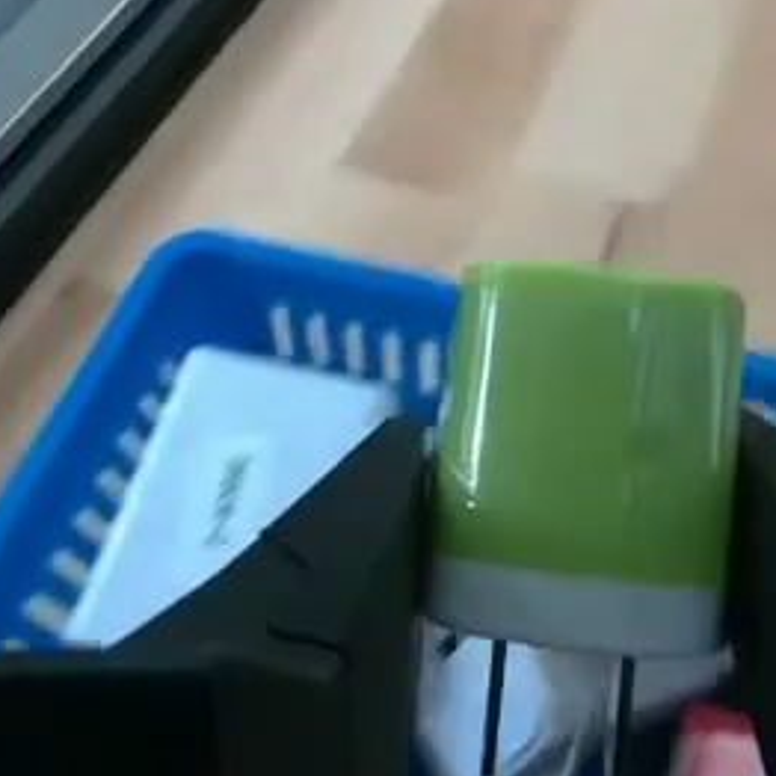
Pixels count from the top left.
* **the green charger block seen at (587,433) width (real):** 1.0 inches
